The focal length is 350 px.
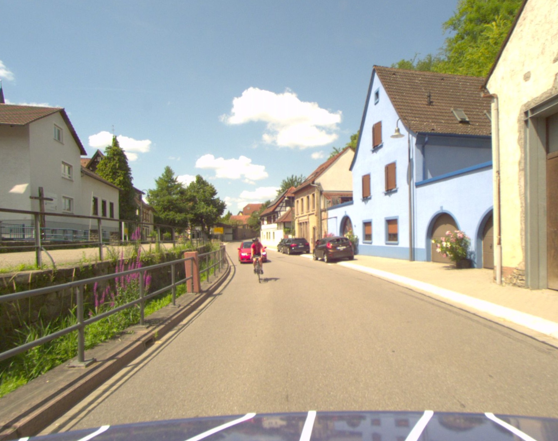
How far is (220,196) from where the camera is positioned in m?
81.4

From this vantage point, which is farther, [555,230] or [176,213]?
[176,213]

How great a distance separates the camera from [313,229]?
35.9 m

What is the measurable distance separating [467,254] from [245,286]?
8339 millimetres

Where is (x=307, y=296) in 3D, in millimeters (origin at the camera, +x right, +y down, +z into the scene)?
(868, 2134, 9509)

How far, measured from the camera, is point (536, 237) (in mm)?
7344

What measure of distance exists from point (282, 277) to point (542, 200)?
945 cm

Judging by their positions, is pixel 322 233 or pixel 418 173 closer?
pixel 418 173

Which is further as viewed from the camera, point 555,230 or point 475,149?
point 475,149

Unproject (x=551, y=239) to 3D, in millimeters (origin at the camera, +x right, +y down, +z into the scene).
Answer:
(6216, 429, 7205)

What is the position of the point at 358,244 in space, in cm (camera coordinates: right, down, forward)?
(584, 173, 2434)

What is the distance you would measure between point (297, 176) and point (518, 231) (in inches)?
2562

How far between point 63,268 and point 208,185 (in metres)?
74.4

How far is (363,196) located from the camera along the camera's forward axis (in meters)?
23.1

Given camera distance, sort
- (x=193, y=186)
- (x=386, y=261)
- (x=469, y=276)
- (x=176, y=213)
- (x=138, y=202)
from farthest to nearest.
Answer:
(x=193, y=186) > (x=176, y=213) > (x=138, y=202) > (x=386, y=261) > (x=469, y=276)

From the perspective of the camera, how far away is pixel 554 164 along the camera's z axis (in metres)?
7.17

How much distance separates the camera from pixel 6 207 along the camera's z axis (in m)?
23.7

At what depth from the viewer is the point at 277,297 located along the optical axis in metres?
9.68

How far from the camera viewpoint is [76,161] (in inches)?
1229

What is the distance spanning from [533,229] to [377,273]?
6.85m

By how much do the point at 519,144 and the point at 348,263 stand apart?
11.8 m

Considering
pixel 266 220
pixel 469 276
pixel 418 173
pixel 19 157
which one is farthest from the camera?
pixel 266 220

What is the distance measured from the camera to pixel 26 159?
78.7 feet
